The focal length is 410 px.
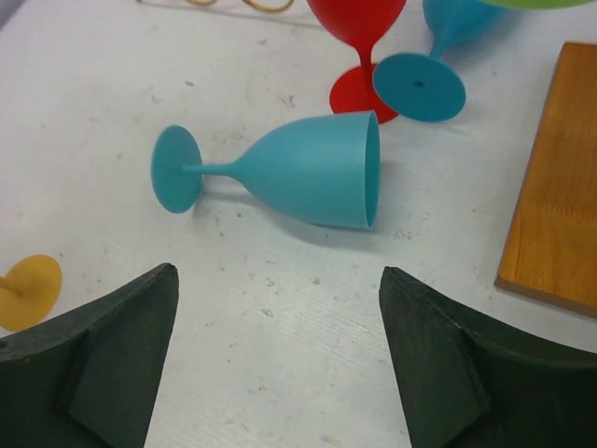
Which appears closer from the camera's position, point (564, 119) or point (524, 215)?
point (524, 215)

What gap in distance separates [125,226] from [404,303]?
333 millimetres

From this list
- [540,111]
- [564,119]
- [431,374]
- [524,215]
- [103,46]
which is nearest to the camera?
[431,374]

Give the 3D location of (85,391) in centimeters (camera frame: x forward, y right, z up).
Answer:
(7.9, -4.3, -3.4)

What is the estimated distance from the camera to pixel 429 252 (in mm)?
306

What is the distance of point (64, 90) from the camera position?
0.510 meters

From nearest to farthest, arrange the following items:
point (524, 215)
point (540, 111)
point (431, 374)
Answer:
point (431, 374) < point (524, 215) < point (540, 111)

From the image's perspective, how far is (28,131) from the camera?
49.2 centimetres

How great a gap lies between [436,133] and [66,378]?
336 millimetres

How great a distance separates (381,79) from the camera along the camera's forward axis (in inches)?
13.08

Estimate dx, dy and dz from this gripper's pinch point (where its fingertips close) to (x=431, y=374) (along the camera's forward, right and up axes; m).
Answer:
(-0.049, 0.040, -0.019)

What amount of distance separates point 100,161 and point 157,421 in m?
0.279

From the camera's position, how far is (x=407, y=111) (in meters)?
0.350

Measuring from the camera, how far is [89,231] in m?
0.397

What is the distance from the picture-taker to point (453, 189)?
0.323 metres

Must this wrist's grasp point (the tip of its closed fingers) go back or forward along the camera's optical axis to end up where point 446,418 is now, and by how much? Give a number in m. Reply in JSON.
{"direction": "back", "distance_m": 0.058}

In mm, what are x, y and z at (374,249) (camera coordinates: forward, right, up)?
(318, 59, -20)

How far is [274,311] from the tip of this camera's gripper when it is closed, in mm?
174

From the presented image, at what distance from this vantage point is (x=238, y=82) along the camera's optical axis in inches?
17.16

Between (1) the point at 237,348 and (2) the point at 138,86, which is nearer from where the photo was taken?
(1) the point at 237,348

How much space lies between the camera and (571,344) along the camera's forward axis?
0.853 ft

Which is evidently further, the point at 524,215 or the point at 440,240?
the point at 440,240

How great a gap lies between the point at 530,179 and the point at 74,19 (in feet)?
2.076

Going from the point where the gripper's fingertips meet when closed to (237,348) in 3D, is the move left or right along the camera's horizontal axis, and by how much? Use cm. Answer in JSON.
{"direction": "left", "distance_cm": 3.9}

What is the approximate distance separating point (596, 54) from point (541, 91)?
4.3 cm

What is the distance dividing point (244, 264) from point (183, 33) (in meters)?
0.330

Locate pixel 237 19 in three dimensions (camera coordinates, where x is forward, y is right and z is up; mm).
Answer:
(484, -74, 247)
